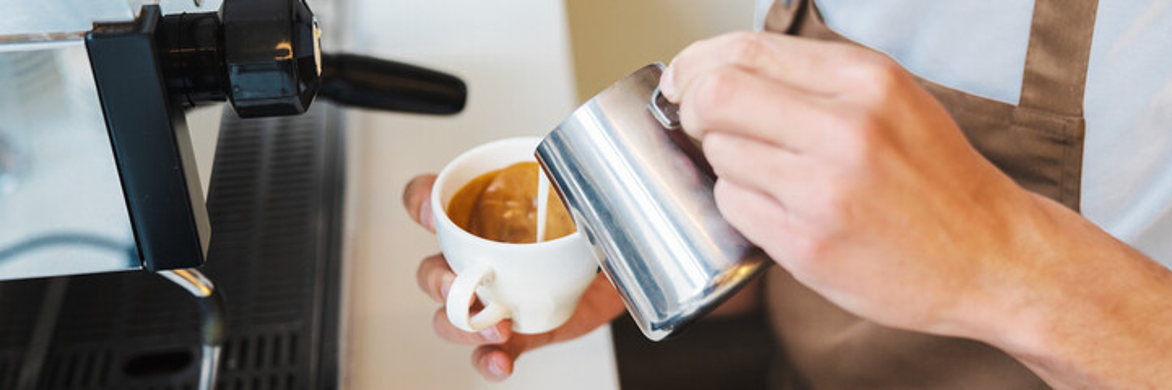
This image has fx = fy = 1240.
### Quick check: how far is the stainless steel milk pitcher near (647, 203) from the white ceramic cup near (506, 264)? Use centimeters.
9.4 cm

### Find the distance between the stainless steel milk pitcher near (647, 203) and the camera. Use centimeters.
Close to 50.3 cm.

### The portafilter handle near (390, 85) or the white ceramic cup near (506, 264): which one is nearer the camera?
The white ceramic cup is the nearer one.

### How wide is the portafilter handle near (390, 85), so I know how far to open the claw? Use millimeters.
26 mm or so.

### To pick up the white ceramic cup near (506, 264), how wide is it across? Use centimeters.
Close to 9.2 cm.

